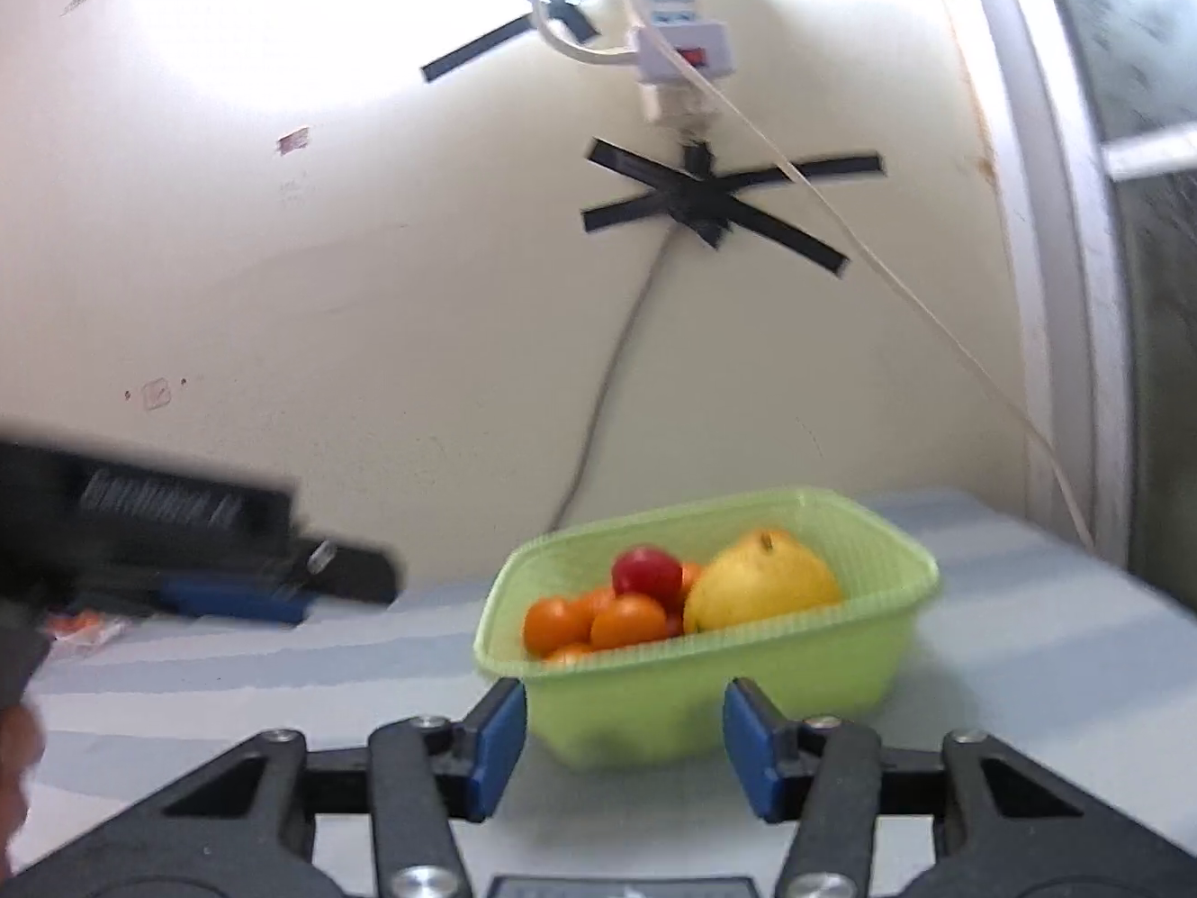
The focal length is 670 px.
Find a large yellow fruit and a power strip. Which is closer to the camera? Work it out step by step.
Large yellow fruit: at (765, 583), depth ~ 23.5 cm
Power strip: at (684, 47), depth ~ 34.8 cm
Depths: 23.5 < 34.8
Answer: large yellow fruit
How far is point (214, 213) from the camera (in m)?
0.440
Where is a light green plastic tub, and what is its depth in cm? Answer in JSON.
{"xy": [819, 677], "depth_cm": 21.6}
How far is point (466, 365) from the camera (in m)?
0.478
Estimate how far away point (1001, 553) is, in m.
0.342
